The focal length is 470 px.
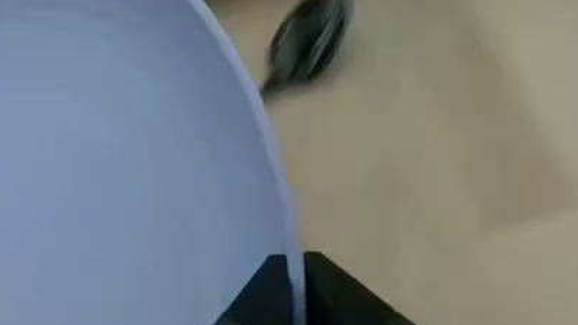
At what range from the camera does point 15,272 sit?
148 millimetres

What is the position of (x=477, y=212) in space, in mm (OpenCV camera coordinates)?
(87, 24, 225)

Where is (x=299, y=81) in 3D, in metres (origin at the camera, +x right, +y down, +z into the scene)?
(0.005, -0.046, 0.272)

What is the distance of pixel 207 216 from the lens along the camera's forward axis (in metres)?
0.13

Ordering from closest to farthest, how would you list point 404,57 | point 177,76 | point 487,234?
point 177,76
point 487,234
point 404,57

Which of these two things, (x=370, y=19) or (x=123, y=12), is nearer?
(x=123, y=12)

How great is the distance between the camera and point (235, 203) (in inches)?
4.91

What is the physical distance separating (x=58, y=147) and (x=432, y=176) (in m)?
0.17

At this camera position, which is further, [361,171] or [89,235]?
[361,171]

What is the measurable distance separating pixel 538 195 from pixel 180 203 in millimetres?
172

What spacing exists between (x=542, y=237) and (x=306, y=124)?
124 millimetres

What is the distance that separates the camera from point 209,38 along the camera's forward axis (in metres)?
0.12

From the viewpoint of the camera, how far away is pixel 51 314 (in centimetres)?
14.2

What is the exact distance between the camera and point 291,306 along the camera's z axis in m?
0.08

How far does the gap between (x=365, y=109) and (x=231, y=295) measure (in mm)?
162

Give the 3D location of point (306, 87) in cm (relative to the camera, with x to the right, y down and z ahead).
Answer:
(0.9, -4.2, 27.2)

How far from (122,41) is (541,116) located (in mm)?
202

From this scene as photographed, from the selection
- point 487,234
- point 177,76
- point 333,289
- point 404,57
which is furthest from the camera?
point 404,57

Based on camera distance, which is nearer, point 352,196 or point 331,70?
point 352,196

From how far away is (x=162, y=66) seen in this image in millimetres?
137

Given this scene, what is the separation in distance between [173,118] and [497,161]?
167mm

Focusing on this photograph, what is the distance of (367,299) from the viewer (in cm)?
8.0

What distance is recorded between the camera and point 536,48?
26.2 cm
